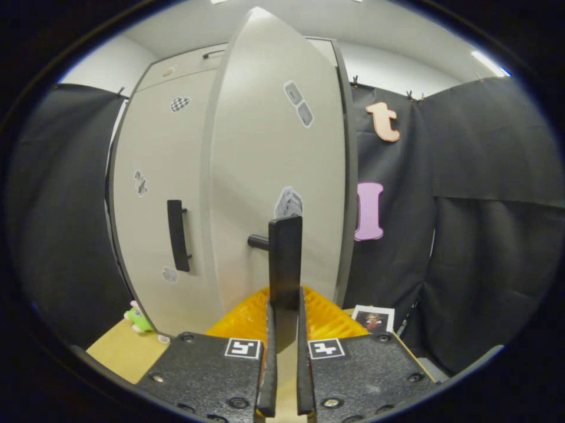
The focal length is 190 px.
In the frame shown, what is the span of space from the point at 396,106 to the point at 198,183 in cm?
112.2

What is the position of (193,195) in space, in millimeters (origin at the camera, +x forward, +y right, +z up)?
(296, -151, 32)

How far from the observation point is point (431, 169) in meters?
0.792

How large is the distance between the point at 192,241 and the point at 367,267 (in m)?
0.848

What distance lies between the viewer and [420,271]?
852mm

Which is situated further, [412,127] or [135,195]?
[412,127]

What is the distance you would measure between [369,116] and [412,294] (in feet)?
4.004

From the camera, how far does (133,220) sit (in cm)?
30.6

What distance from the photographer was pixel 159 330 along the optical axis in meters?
0.373

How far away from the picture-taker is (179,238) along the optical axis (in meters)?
0.283

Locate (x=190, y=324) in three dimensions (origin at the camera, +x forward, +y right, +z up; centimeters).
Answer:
(35.1, -23.3, -31.8)

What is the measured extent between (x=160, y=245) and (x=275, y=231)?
31.8 centimetres

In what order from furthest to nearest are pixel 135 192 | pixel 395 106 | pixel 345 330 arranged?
pixel 395 106, pixel 135 192, pixel 345 330

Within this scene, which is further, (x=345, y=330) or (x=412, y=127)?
(x=412, y=127)

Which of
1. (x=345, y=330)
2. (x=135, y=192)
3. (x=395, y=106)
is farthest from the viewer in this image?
(x=395, y=106)

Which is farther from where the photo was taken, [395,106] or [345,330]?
[395,106]

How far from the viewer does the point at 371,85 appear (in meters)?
0.773

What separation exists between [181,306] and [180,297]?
0.111ft

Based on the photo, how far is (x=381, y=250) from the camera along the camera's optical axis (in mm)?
844

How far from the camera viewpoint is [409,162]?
2.626 feet

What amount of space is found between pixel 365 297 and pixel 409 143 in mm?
996

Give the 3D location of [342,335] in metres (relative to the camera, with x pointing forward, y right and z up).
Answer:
(0.068, 0.028, -0.067)

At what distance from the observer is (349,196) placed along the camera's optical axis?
0.994ft
